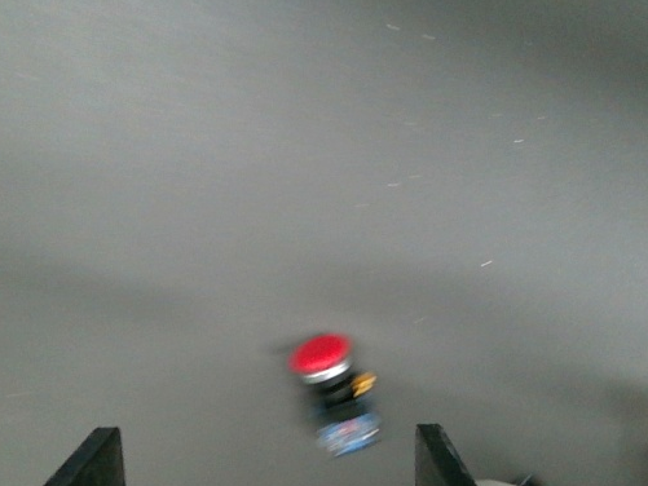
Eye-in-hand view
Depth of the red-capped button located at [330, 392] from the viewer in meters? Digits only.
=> 0.334
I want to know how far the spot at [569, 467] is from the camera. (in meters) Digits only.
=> 0.379
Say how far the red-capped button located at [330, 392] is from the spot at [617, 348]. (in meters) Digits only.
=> 0.209
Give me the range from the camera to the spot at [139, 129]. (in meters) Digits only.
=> 0.326
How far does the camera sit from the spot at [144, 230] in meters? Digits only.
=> 0.338
